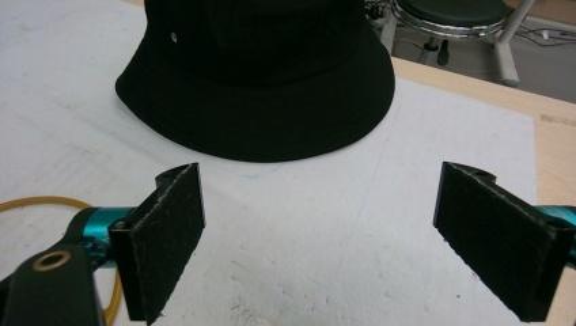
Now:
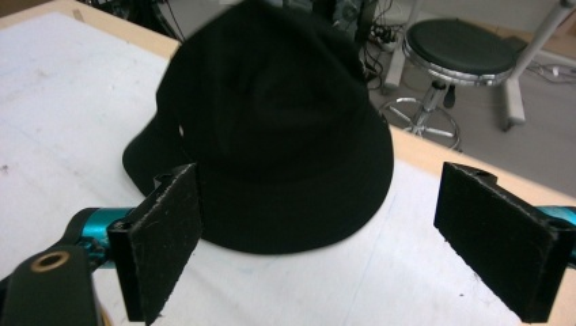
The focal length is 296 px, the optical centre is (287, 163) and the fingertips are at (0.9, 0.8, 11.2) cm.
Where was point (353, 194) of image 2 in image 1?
[357, 99]
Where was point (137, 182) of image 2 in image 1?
[132, 107]
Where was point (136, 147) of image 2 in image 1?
[129, 70]
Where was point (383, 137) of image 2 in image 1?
[381, 49]
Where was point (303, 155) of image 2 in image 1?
[302, 48]
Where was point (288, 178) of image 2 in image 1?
[288, 79]
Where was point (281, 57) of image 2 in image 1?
out of view
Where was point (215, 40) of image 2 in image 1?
out of view
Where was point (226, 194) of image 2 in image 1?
[225, 104]
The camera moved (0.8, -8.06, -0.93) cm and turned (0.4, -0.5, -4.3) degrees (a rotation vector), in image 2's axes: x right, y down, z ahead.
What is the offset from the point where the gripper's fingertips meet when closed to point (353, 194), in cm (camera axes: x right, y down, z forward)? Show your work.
Match in image 1: (357, 99)
Lens distortion: small
Corrected for the turn = (357, 99) rotated by (-0.4, 0.5, 4.3) degrees = (364, 107)
Disparity in y = 107 - 194 = -87 px
Pixels from centre = 107 - 163 = -56 px
Depth = (focal length * move down - pixels from centre * move ahead) / disparity = (296 * (-8.06) - (-56) * (-0.93)) / (-87) = (-2385.76 - 52.08) / (-87) = -2437.84 / (-87) = 28.0 cm
Right of the camera = (x - centre x) * depth / focal length = (353 - 287) * 28.0 / 296 = 6.2 cm
Down from the camera = (y - centre y) * depth / focal length = (194 - 163) * 28.0 / 296 = 2.9 cm
From the fingertips = (right, down, depth) - fingertips = (6.2, 2.9, 28.0) - (0.9, 0.8, 11.2) = (5.3, 2.1, 16.8) cm
Would the fingertips close on that exact spot? no
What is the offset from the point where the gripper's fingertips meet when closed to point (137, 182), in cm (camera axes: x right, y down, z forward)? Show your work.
Match in image 1: (132, 107)
Lens distortion: small
Corrected for the turn = (132, 107) rotated by (-0.4, 0.5, 4.3) degrees = (140, 98)
Disparity in y = 98 - 182 = -84 px
Pixels from centre = 98 - 163 = -65 px
Depth = (focal length * move down - pixels from centre * move ahead) / disparity = (296 * (-8.06) - (-65) * (-0.93)) / (-84) = (-2385.76 - 60.45) / (-84) = -2446.21 / (-84) = 29.1 cm
Right of the camera = (x - centre x) * depth / focal length = (137 - 287) * 29.1 / 296 = -14.7 cm
Down from the camera = (y - centre y) * depth / focal length = (182 - 163) * 29.1 / 296 = 1.9 cm
From the fingertips = (right, down, depth) - fingertips = (-14.7, 1.9, 29.1) - (0.9, 0.8, 11.2) = (-15.6, 1.1, 17.9) cm
Would the fingertips close on that exact spot? no
